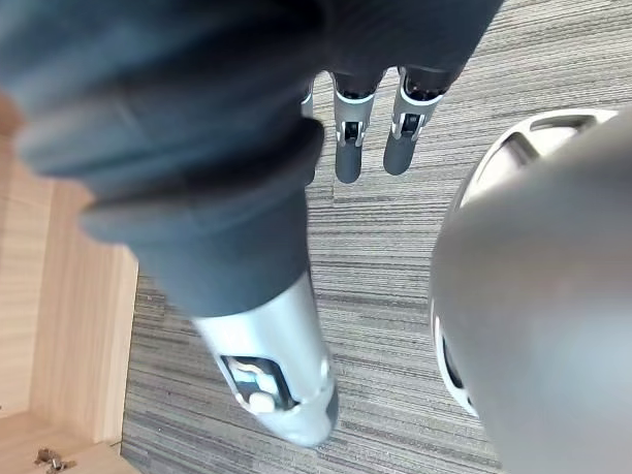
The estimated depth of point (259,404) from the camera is 86 millimetres.
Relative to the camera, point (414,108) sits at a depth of 138 millimetres.
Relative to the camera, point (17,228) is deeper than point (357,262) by 294 millimetres.
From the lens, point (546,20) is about 542 millimetres away.
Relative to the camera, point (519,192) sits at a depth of 95 millimetres.
